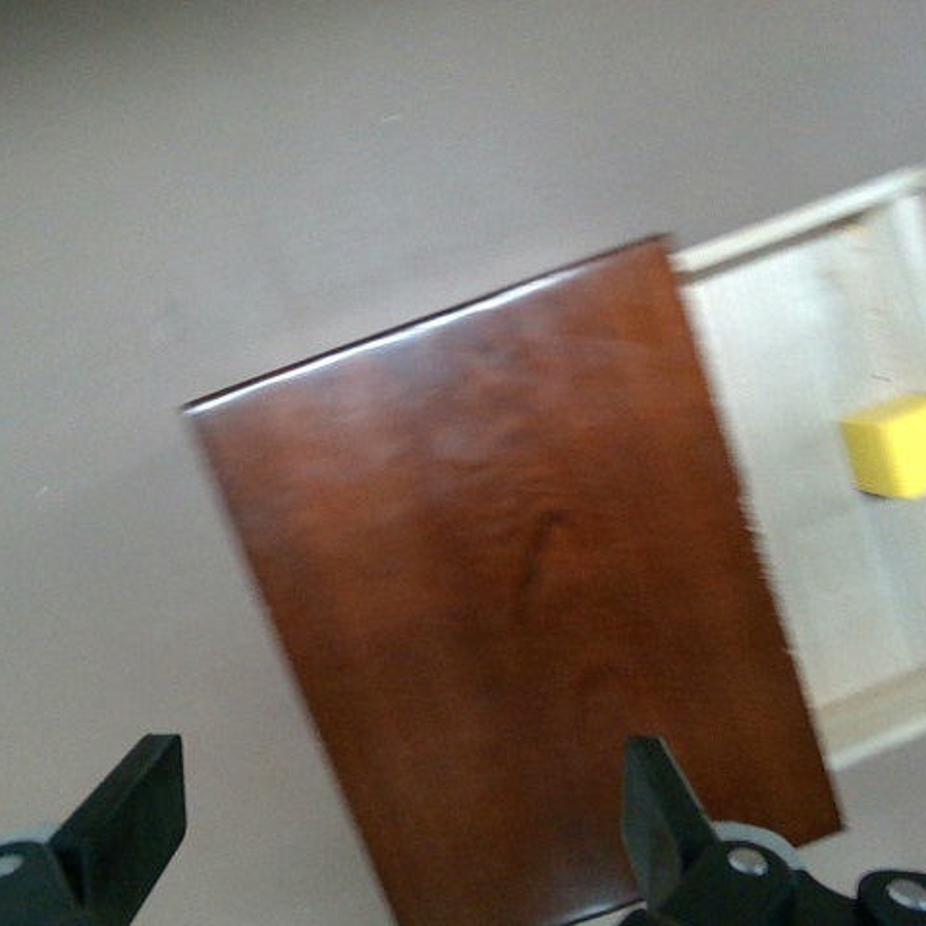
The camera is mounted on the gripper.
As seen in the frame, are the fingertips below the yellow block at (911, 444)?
yes
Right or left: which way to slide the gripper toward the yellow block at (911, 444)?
right
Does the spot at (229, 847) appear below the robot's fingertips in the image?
yes
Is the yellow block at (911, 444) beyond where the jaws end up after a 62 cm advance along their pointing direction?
no
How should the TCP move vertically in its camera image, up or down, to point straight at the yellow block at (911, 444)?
up
